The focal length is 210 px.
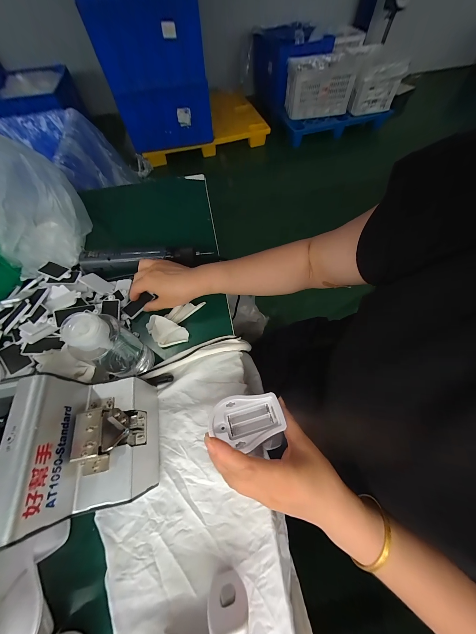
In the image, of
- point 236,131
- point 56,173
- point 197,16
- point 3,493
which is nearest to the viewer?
point 3,493

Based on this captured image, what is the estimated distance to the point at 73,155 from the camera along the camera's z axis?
680mm

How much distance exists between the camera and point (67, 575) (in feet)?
0.791

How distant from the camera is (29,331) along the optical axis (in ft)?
1.113

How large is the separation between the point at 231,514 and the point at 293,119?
8.693 ft

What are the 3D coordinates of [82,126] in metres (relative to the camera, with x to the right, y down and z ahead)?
(-0.578, -0.711, 0.790)

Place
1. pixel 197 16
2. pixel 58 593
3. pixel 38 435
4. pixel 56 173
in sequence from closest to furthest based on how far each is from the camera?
pixel 38 435, pixel 58 593, pixel 56 173, pixel 197 16

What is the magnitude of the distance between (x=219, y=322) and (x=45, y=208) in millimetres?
402

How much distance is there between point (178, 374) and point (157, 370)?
0.033 metres

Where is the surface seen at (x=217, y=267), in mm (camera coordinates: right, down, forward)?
(-35, -84, 359)

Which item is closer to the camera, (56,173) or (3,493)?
(3,493)

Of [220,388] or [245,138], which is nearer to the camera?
[220,388]

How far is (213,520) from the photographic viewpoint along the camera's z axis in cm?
25.8

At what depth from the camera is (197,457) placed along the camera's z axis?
28.8 cm

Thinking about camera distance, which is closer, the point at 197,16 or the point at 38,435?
the point at 38,435

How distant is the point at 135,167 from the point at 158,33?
0.800 meters

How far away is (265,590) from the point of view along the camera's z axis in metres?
0.229

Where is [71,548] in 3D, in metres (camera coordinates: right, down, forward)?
(-0.196, 0.272, 0.249)

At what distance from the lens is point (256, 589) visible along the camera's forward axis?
229 mm

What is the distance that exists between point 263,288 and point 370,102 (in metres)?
2.619

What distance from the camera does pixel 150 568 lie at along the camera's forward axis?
24.0 centimetres

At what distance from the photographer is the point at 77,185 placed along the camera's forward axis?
67.5 centimetres

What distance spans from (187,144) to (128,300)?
1.913m
